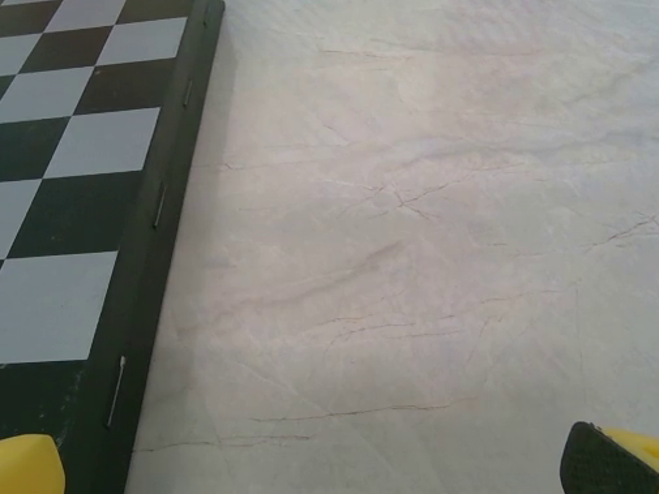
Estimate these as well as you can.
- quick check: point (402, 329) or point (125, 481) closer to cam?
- Point (125, 481)
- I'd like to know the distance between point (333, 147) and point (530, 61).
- 12.6 cm
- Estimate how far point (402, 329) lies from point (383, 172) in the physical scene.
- 8.4 cm
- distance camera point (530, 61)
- 28.9 cm
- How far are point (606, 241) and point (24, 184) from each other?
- 22.6 cm
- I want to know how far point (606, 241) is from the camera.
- 20.5 cm
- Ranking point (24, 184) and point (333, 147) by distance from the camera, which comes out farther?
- Point (333, 147)
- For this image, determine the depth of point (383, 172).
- 23.9 cm
